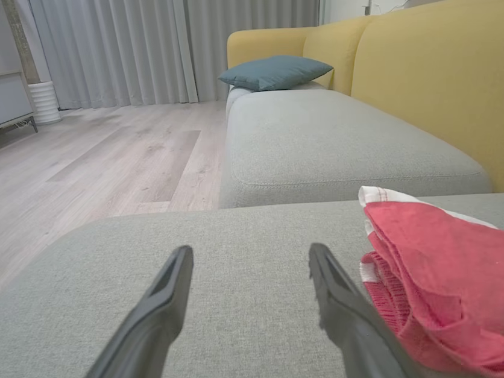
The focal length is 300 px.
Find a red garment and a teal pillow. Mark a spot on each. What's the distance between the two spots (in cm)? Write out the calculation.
Red garment: pixel (464, 285), depth ~ 17.6 cm
Teal pillow: pixel (277, 72), depth ~ 151.0 cm
Offset across the image ~ 84.0 cm
Depth offset = 151.0 - 17.6 = 133.4 cm
Total distance = sqrt(offset across the image**2 + depth offset**2) = sqrt(84.0**2 + 133.4**2) = 157.6 cm
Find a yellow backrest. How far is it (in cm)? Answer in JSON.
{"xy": [502, 71], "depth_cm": 58.8}
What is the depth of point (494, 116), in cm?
61.3
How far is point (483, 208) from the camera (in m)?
0.365
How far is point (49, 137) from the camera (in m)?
2.328
